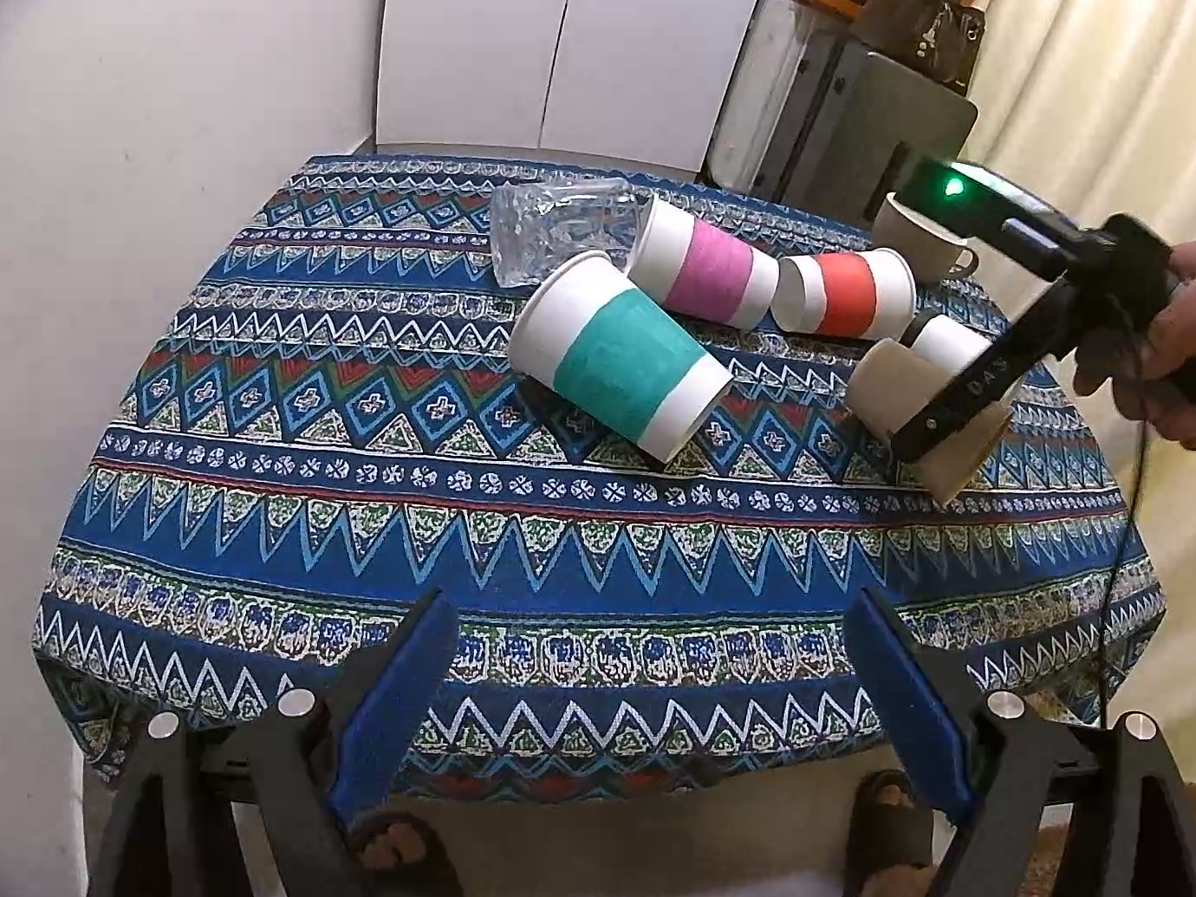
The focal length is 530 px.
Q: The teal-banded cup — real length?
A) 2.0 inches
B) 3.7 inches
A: B
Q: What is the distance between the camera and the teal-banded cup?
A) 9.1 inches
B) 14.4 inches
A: A
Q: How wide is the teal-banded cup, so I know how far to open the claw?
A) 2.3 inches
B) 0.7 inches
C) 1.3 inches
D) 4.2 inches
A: A
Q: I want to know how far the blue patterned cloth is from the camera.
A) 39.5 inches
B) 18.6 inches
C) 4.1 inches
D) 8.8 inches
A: D
